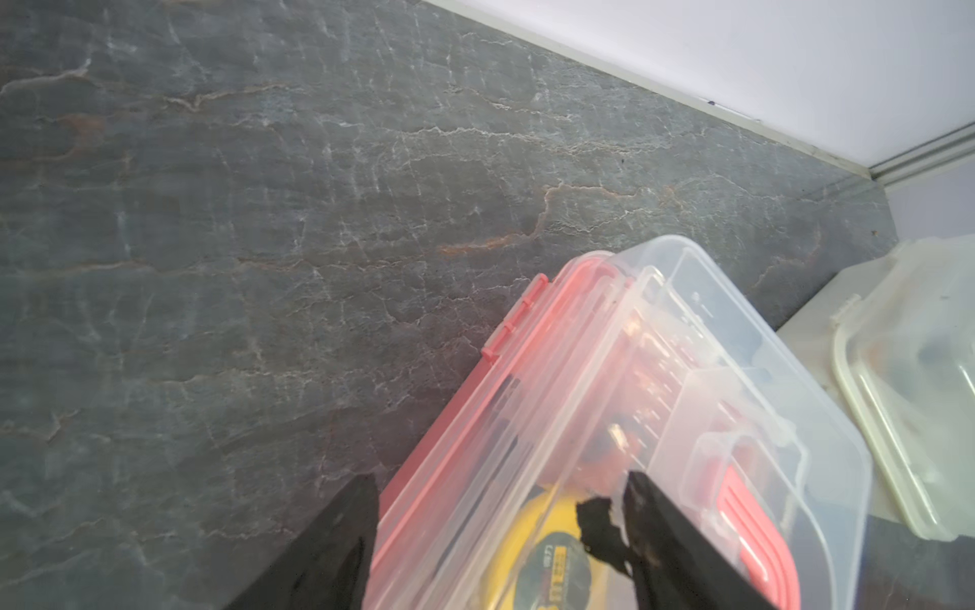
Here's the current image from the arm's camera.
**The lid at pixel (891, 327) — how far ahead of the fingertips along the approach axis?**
The remaining forward travel before the fingers are even with the lid at pixel (891, 327) is 0.150 meters.

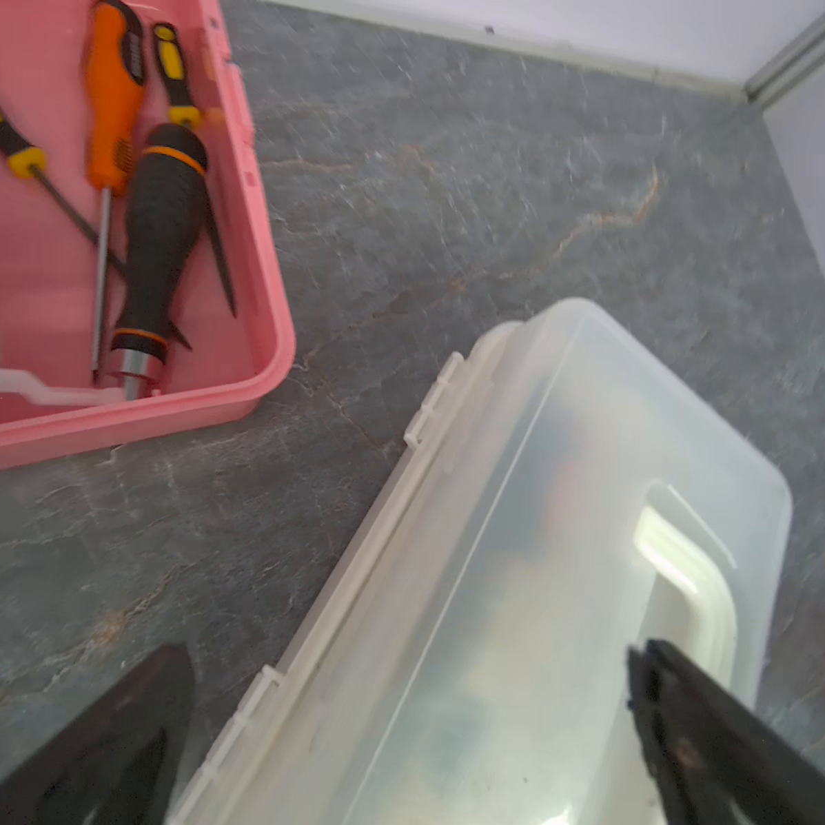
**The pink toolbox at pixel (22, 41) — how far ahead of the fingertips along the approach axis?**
The remaining forward travel before the fingers are even with the pink toolbox at pixel (22, 41) is 0.254 meters.

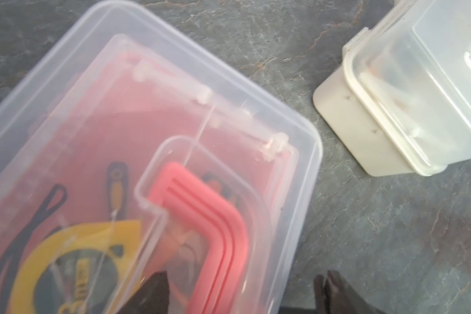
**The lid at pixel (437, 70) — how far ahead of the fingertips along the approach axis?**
The remaining forward travel before the fingers are even with the lid at pixel (437, 70) is 0.142 meters.

